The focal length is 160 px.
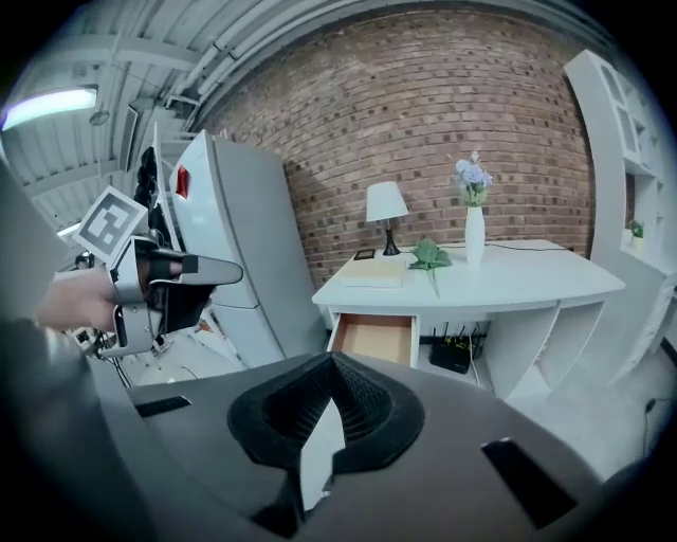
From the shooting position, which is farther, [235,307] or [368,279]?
[235,307]

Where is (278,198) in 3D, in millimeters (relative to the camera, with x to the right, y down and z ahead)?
(-358, -451, 902)

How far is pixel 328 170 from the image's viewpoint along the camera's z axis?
91.1cm

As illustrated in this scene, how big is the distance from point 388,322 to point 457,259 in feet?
1.284

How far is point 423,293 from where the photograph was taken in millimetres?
432

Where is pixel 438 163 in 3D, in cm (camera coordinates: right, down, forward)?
(55.4, -59.2, 69.0)

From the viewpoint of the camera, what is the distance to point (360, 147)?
796 mm

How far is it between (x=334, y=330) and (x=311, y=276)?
0.718 m

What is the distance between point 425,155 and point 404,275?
70.9cm

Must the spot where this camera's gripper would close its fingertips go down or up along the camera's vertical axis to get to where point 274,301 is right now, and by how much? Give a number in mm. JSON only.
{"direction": "down", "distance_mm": 108}

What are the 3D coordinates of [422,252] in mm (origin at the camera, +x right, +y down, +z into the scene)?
(313, -71, 541)

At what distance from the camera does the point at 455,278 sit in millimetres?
453

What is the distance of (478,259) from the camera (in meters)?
0.488

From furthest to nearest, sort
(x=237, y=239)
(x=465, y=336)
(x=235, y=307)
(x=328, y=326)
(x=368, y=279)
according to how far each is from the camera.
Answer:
1. (x=328, y=326)
2. (x=465, y=336)
3. (x=235, y=307)
4. (x=237, y=239)
5. (x=368, y=279)

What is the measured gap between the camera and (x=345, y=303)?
49.3 centimetres

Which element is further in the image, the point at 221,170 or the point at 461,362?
the point at 461,362

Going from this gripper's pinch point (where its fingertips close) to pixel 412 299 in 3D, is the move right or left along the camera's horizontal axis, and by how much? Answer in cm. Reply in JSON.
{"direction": "right", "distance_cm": 21.9}

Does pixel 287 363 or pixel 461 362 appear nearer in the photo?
pixel 287 363

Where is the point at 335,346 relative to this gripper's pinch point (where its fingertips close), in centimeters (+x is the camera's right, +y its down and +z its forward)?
(0.3, 23.7, 48.0)

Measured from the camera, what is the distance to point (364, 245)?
1.023m

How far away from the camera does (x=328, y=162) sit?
89.0 cm

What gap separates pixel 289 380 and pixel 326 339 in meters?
1.401

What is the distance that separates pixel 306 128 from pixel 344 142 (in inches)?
11.64

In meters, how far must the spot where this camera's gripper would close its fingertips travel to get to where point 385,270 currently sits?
0.466

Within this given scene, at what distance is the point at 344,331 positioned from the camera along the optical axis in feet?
2.176

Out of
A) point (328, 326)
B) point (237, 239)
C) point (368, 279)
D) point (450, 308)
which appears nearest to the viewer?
point (450, 308)

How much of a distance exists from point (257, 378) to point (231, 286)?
787mm
